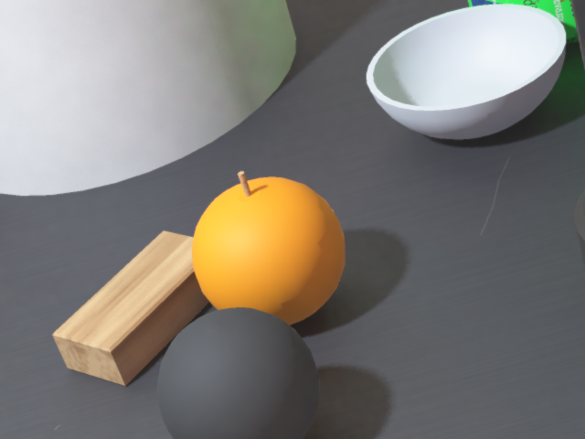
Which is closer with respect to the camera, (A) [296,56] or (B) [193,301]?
(B) [193,301]

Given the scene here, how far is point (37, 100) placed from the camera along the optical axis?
725mm

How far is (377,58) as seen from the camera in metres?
0.714

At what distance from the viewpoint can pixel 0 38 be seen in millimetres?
707

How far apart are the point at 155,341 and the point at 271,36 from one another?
8.29 inches

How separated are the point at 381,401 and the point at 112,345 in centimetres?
11.1

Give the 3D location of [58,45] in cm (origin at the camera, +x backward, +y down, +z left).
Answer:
(-70.7, -7.8, 10.5)

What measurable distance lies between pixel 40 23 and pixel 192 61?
75 mm

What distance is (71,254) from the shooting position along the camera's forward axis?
70.8 cm

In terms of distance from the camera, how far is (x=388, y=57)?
720 mm

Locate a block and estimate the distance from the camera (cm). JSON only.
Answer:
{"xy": [134, 313], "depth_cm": 62.0}

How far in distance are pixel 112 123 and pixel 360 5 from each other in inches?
6.75

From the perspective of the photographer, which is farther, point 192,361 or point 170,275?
point 170,275

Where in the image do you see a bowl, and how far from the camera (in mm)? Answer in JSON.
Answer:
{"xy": [469, 69], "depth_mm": 730}

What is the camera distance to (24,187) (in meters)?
0.761

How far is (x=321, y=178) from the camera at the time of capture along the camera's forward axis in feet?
2.302

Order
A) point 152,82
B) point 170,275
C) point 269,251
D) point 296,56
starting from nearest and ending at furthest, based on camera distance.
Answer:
1. point 269,251
2. point 170,275
3. point 152,82
4. point 296,56

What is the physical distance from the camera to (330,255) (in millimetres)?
596

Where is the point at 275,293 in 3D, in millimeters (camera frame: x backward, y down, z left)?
(-588, 28, 6)
